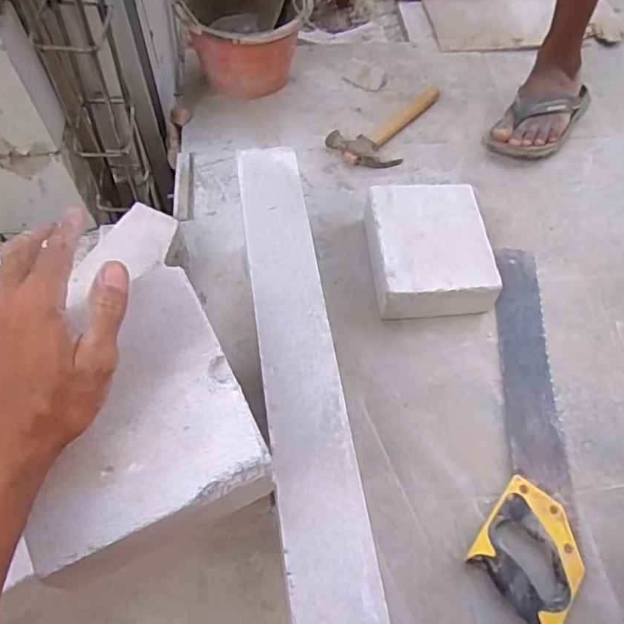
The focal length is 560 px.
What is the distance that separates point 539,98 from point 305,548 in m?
0.858

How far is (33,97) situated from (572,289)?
2.631ft

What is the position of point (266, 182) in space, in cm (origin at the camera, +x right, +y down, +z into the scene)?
(-5.4, -15.5, 66.6)

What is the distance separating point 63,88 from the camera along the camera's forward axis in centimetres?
79.9

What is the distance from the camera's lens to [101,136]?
88.9 centimetres

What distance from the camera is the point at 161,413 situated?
15.87 inches

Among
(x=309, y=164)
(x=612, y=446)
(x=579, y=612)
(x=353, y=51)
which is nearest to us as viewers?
(x=579, y=612)

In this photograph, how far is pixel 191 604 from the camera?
60.1 centimetres

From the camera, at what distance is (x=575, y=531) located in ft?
2.148

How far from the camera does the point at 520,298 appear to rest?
0.826 meters

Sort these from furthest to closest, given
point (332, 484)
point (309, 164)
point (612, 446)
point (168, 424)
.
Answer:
point (309, 164) → point (612, 446) → point (332, 484) → point (168, 424)

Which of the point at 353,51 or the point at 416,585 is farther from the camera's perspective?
the point at 353,51

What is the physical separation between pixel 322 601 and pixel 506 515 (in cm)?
30.0

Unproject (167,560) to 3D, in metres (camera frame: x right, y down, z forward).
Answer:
(-0.159, 0.273, 0.616)

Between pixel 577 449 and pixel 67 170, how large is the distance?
82.1 cm

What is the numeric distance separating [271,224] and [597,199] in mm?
603

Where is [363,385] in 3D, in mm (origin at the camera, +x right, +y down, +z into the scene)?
(68, 96, 739)

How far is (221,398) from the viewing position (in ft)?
1.353

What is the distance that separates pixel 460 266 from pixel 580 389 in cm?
23.0

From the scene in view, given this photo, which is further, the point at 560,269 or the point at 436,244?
the point at 560,269

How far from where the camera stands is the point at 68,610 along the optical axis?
0.582m

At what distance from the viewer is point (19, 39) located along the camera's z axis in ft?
2.261
